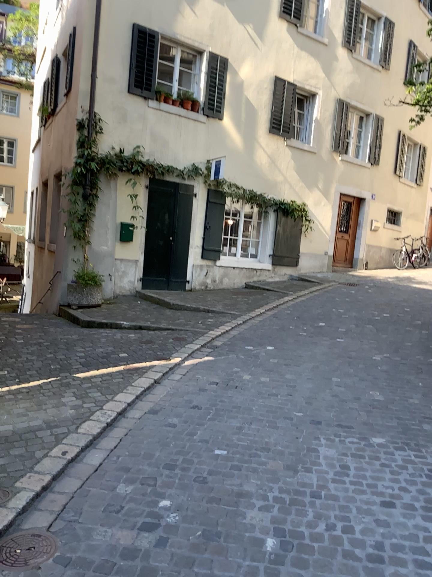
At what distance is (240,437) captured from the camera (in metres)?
3.51

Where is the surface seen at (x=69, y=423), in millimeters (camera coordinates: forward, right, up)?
(3525, -1093, -1015)

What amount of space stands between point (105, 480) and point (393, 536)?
1.62 m

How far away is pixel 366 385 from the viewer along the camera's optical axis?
4836 mm

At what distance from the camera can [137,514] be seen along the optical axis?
8.25ft

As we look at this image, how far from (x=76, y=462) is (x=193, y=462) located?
74 centimetres

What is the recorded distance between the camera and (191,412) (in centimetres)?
394

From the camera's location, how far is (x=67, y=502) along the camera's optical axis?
2584 mm

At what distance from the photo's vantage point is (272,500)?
106 inches

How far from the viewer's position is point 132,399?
13.6 feet

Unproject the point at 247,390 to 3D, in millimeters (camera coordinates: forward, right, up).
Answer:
(4555, 293, -987)

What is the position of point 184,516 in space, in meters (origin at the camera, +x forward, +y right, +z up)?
(2.51, -0.17, -1.21)

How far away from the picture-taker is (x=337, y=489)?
9.36ft

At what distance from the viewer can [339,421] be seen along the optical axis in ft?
12.8

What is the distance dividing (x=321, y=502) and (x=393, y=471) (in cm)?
70
